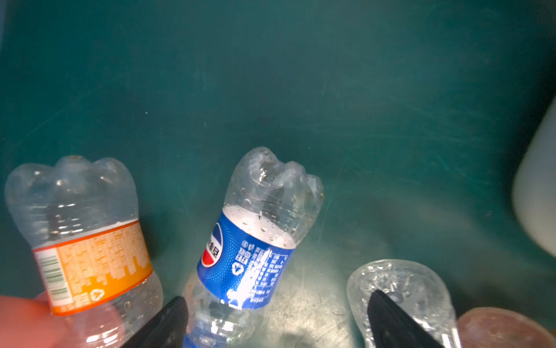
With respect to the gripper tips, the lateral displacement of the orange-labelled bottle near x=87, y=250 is 11.2 centimetres to the left.
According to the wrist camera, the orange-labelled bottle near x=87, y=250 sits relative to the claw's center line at 0.3 centimetres up.
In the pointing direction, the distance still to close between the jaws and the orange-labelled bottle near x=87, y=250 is 3.0 centimetres.
